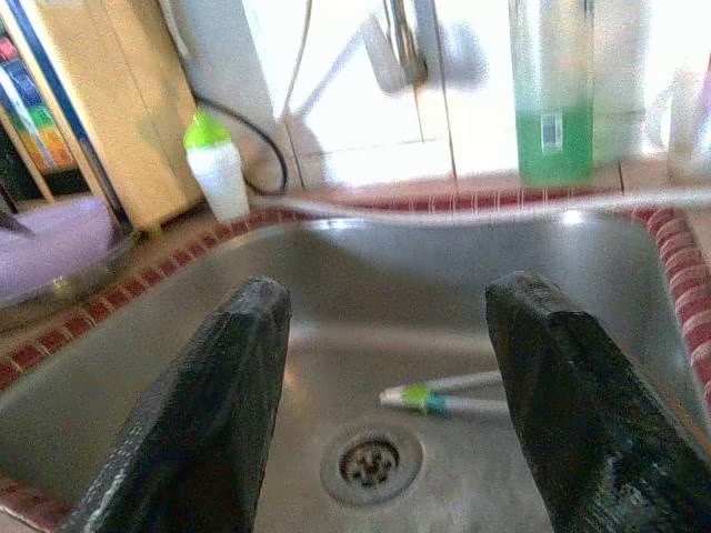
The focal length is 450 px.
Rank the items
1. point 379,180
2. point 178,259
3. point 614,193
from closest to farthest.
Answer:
1. point 614,193
2. point 178,259
3. point 379,180

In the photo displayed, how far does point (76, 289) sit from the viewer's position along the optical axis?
1.207 feet

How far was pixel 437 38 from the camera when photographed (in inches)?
16.35

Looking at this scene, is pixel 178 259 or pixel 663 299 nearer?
pixel 663 299

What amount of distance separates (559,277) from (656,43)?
7.69 inches

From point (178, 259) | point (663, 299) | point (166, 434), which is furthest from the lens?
point (178, 259)

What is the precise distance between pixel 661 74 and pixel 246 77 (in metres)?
0.409

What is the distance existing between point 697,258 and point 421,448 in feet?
0.786

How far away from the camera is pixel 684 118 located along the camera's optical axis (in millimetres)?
312

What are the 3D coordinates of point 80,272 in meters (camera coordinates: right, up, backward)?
(-0.232, -0.010, -0.377)

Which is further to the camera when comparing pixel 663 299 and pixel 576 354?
pixel 663 299

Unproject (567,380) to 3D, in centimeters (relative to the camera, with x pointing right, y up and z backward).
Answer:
(3.1, -1.8, -6.6)

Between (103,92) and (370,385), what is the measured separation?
38.5cm

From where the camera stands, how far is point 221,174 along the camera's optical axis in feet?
1.537

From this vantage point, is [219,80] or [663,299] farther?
[219,80]

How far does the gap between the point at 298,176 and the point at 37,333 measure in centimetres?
31.2

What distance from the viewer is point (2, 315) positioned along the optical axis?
1.139 ft

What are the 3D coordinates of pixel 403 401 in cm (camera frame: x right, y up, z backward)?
(4.4, -12.8, -40.8)

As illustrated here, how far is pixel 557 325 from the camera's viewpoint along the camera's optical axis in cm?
7.2

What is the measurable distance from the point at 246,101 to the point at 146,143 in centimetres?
12.8

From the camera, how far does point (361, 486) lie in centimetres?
35.5

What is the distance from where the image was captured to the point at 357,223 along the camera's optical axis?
432 millimetres

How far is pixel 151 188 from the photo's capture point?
478mm
